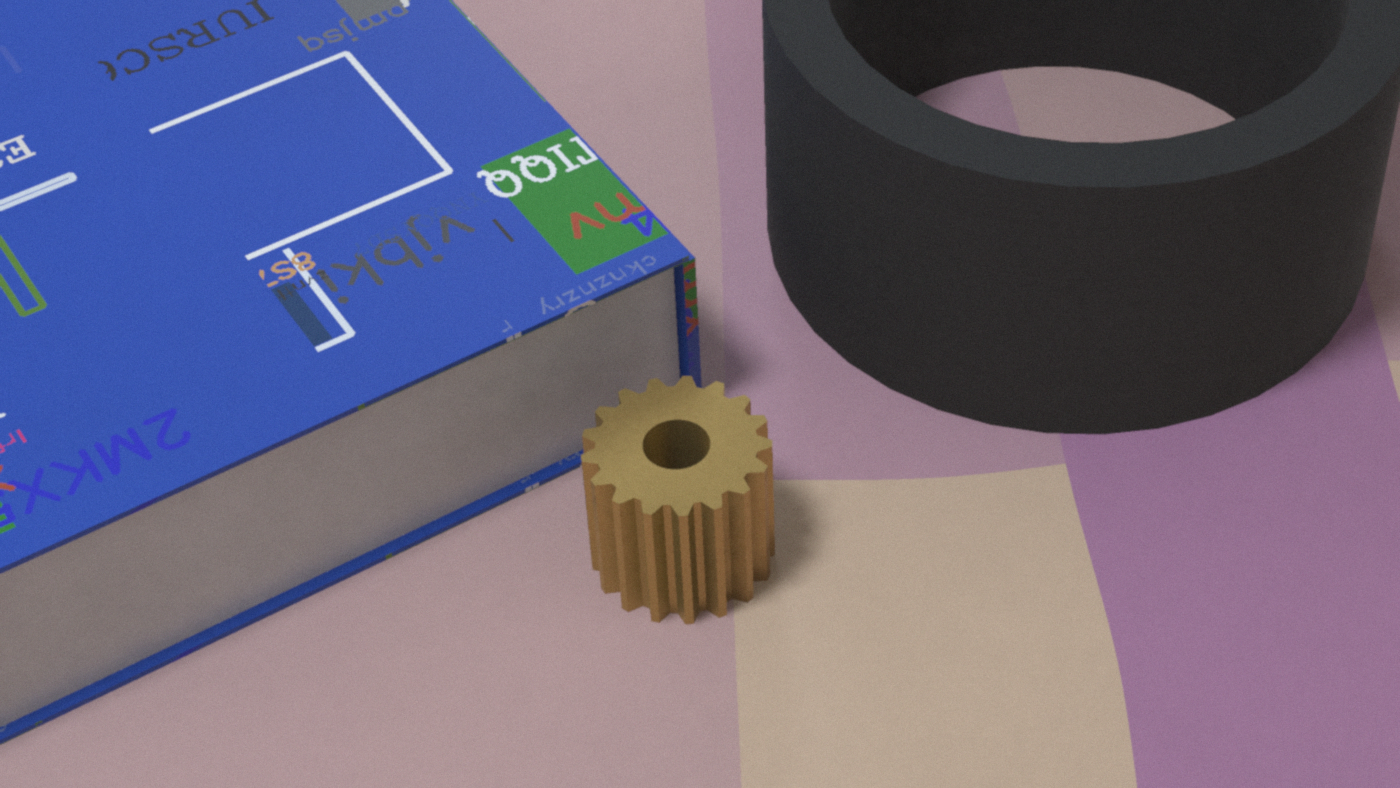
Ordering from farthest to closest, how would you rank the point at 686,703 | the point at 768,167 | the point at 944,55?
the point at 944,55, the point at 768,167, the point at 686,703

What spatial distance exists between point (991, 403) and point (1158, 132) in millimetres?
73

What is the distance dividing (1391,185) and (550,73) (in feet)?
0.46

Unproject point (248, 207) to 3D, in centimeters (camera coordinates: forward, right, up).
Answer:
(38.0, -6.5, 2.7)

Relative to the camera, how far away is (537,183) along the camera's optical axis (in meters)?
0.38

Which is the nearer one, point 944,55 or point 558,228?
point 558,228

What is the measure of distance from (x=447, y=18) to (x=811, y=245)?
69mm

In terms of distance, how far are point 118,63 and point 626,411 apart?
104mm

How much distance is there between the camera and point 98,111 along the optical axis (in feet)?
1.30

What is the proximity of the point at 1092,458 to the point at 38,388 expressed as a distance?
0.15 metres

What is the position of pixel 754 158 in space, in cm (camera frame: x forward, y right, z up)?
(43.1, 0.9, 3.8)

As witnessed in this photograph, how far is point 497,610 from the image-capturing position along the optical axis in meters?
0.37

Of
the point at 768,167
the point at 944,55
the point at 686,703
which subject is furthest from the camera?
the point at 944,55

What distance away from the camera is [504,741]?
1.151 feet

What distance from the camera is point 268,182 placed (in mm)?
383

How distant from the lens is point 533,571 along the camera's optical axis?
1.218ft

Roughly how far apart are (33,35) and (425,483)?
0.10m

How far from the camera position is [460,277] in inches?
14.48

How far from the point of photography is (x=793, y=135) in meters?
0.38

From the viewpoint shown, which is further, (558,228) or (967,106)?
(967,106)

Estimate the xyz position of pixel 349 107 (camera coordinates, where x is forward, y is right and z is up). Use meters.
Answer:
(0.394, -0.052, 0.043)

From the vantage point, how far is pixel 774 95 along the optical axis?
0.39 m

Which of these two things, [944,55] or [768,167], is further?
[944,55]
